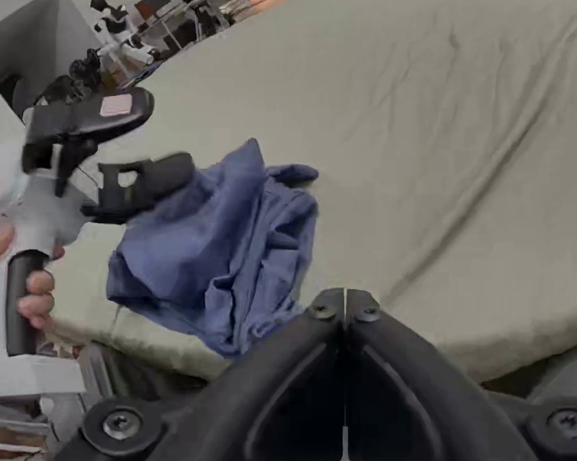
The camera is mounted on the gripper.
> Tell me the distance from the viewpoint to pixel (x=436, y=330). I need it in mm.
~171 millimeters
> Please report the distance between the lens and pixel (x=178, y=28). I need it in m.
~4.862 meters
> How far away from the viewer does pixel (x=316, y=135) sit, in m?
~0.337 meters
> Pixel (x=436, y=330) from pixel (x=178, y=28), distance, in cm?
~628.2 centimeters
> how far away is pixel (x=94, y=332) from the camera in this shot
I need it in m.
~0.365 meters
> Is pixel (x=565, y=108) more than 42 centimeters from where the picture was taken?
Nope
